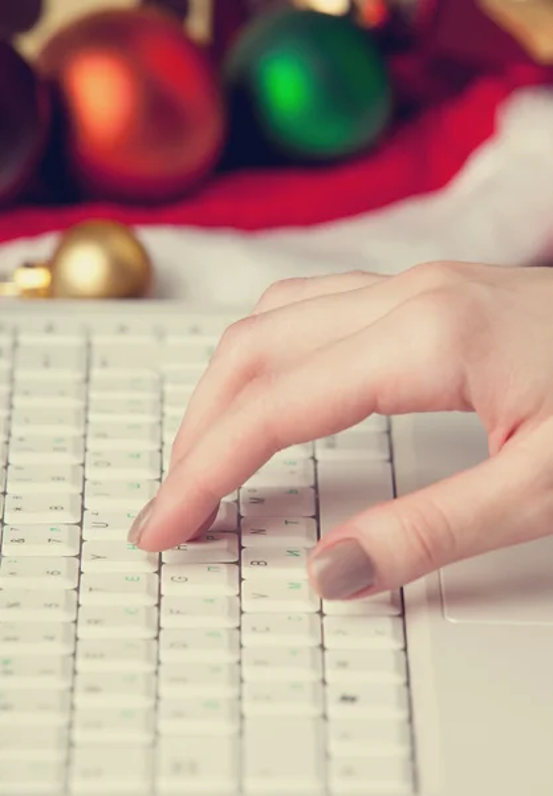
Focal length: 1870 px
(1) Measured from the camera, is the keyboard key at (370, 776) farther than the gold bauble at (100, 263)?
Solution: no
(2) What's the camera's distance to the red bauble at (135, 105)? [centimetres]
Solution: 57.3
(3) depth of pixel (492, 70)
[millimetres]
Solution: 632
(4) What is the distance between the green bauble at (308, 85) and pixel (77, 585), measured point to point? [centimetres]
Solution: 24.2
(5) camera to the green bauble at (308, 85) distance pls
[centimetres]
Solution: 60.2
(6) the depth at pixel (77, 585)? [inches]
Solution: 16.3
